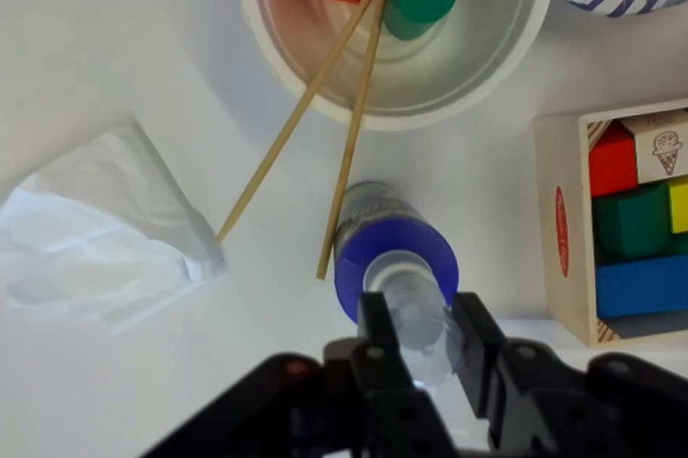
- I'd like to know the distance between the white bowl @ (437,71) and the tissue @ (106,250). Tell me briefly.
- Around 0.23 metres, point to point.
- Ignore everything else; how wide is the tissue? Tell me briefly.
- It's about 0.13 metres across.
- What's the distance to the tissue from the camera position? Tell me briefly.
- Looks like 0.35 metres.
